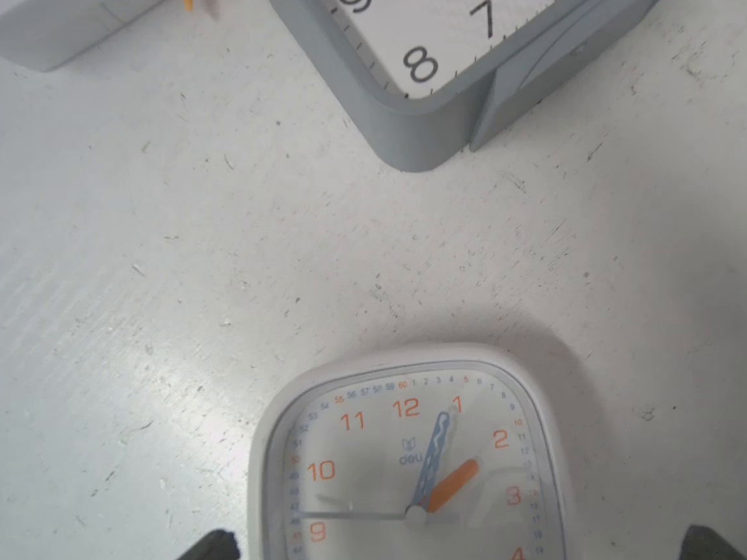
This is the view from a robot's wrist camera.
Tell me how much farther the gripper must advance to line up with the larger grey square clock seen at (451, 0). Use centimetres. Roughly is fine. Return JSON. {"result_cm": 8}
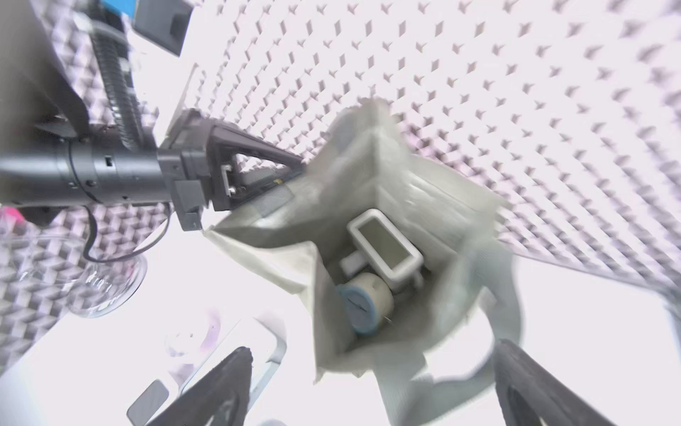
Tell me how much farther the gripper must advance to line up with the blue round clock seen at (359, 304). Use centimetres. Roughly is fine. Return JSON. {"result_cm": 21}
